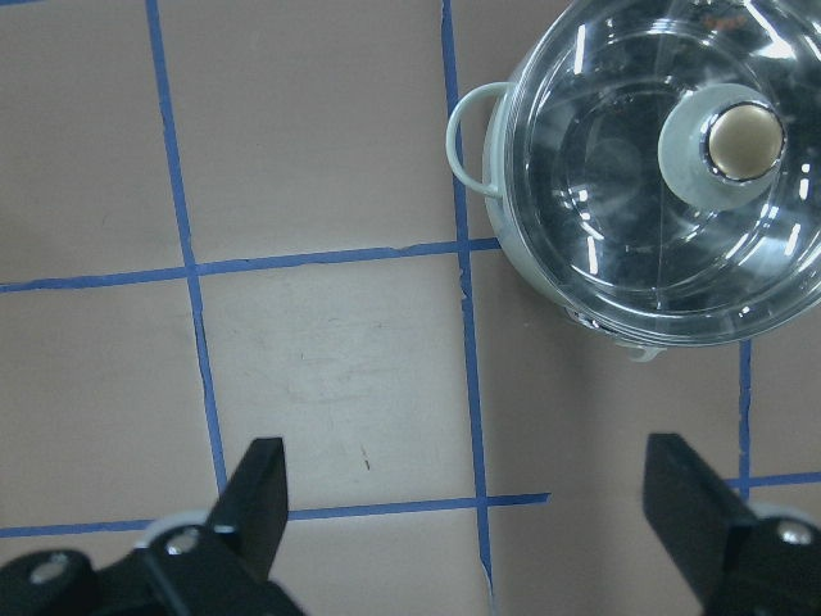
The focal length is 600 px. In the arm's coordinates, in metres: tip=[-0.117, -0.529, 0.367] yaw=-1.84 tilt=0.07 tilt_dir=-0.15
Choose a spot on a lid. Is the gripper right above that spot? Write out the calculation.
Lid: at (662, 140)
Where the gripper would land: (447, 291)
Error right in the image ~ 0.121 m
Error up in the image ~ 0.103 m
Image right, in the arm's axes = (cos(yaw), sin(yaw)) = (cos(-1.84), sin(-1.84)) = (-0.266, -0.964)
Image up, in the arm's axes = (-sin(yaw), cos(yaw)) = (0.964, -0.266)
Move = error right * image right + error up * image up = 0.121 * (-0.266, -0.964) + 0.103 * (0.964, -0.266) = (0.067, -0.144) m
Goal = tip + move = (-0.117, -0.529) + (0.067, -0.144) = (-0.050, -0.673) m
Distance to move = sqrt(0.067**2 + (-0.144)**2) = 0.159 m
Lined up (within 0.02 m)? 0.159 >= 0.02, so no
